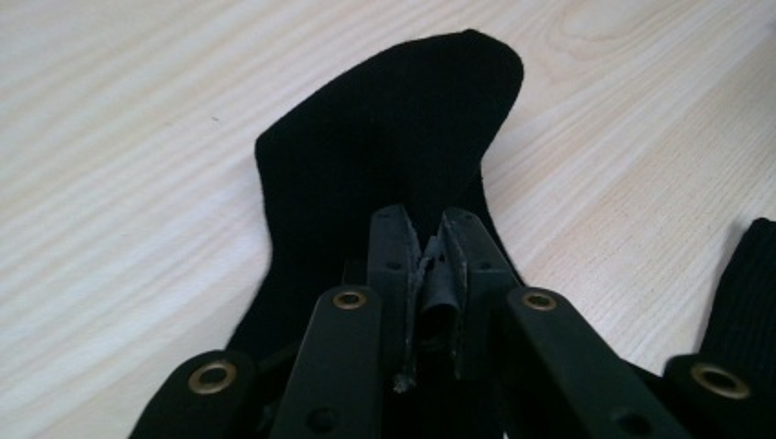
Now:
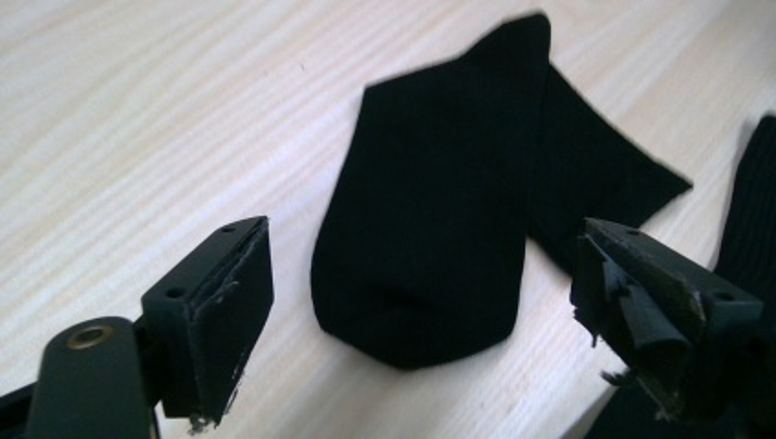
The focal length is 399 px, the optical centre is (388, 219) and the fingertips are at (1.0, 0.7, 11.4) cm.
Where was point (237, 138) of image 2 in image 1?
[118, 206]
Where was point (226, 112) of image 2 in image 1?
[111, 171]
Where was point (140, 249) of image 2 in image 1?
out of view
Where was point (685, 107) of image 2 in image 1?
[667, 198]
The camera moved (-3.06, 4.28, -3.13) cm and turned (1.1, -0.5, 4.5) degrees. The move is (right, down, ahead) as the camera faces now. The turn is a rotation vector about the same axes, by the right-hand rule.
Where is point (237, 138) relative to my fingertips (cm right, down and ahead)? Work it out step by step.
In image 1: (118, 206)
Lens distortion: small
With the camera's turn undone = (118, 206) rotated by (-1.1, 0.5, -4.5) degrees = (123, 235)
Shift in x = 123 − 237 = -114 px
Pixels from centre = 123 − 388 = -265 px
Depth = (focal length × move right − pixels from centre × move ahead) ÷ shift = (399 × (-3.06) − (-265) × (-3.13)) ÷ (-114) = (-1220.94 − 829.45) ÷ (-114) = -2050.39 ÷ (-114) = 18.0 cm
Right of the camera = (x − centre x) × depth ÷ focal length = (237 − 388) × 18.0 ÷ 399 = -6.8 cm
Down from the camera = (y − centre y) × depth ÷ focal length = (138 − 219) × 18.0 ÷ 399 = -3.7 cm
Offset = (right, down, depth) − fingertips = (-6.8, -3.7, 18.0) − (1.0, 0.7, 11.4) = (-7.8, -4.4, 6.6) cm
If I closed now, would that point be between the fingertips? no
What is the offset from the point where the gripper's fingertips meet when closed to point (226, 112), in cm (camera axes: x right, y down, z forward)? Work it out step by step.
In image 1: (111, 171)
Lens distortion: small
With the camera's turn undone = (111, 171) rotated by (-1.1, 0.5, -4.5) degrees = (114, 201)
Shift in x = 114 − 226 = -112 px
Pixels from centre = 114 − 388 = -274 px
Depth = (focal length × move right − pixels from centre × move ahead) ÷ shift = (399 × (-3.06) − (-274) × (-3.13)) ÷ (-112) = (-1220.94 − 857.62) ÷ (-112) = -2078.56 ÷ (-112) = 18.6 cm
Right of the camera = (x − centre x) × depth ÷ focal length = (226 − 388) × 18.6 ÷ 399 = -7.6 cm
Down from the camera = (y − centre y) × depth ÷ focal length = (112 − 219) × 18.6 ÷ 399 = -5.0 cm
Offset = (right, down, depth) − fingertips = (-7.6, -5.0, 18.6) − (1.0, 0.7, 11.4) = (-8.6, -5.7, 7.2) cm
If I closed now, would that point be between the fingertips? no
